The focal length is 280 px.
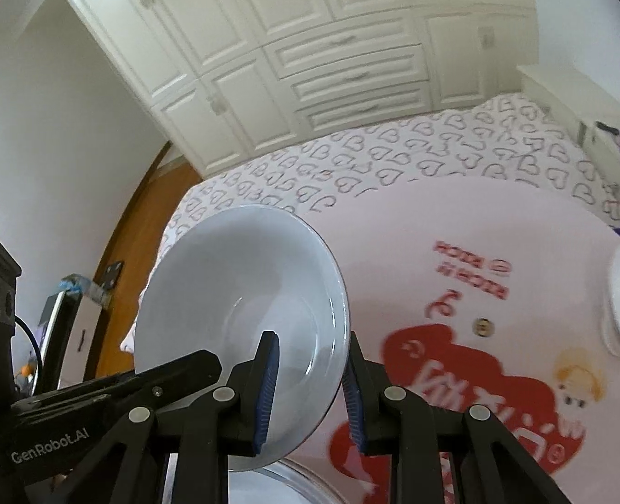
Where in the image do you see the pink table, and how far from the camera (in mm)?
(472, 221), 262 mm

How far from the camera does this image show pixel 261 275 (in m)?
0.149

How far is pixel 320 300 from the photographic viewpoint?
0.128 meters

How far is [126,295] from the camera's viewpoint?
1585 mm

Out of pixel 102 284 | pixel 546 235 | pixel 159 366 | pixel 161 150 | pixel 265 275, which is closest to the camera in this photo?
pixel 159 366

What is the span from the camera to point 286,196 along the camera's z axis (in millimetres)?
1062

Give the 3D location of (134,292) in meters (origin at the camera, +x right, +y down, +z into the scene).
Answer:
(-1.130, 0.248, 1.565)

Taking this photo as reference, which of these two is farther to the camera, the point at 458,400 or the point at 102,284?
the point at 102,284

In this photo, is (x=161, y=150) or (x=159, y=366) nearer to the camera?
(x=159, y=366)

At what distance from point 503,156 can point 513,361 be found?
909 mm

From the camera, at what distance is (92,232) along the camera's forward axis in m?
1.931

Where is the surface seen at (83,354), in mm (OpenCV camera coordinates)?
(-1428, 618, 1280)

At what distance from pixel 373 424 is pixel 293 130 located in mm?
1715

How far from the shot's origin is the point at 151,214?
81.47 inches

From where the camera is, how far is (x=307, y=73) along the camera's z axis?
1306 mm

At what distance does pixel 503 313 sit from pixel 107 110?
10.792ft

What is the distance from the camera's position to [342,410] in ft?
0.677

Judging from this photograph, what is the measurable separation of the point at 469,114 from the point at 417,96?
1.573ft
